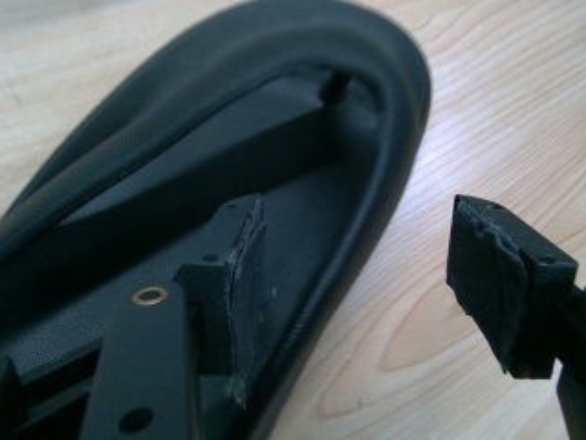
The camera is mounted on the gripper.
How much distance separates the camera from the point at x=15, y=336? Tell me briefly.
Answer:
It's roughly 12.1 cm from the lens.
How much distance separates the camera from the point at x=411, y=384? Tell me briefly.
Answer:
It's roughly 14.1 cm from the lens.
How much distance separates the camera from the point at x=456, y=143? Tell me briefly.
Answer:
It's roughly 18.6 cm from the lens.
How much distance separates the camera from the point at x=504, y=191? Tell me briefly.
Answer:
It's roughly 17.9 cm from the lens.
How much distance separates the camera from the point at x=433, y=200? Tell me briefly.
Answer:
It's roughly 17.3 cm from the lens.
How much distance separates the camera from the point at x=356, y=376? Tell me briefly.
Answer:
It's roughly 14.0 cm from the lens.
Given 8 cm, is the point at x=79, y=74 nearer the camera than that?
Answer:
No.
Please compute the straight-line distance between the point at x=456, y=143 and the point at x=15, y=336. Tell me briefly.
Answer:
Looks like 18.7 cm.
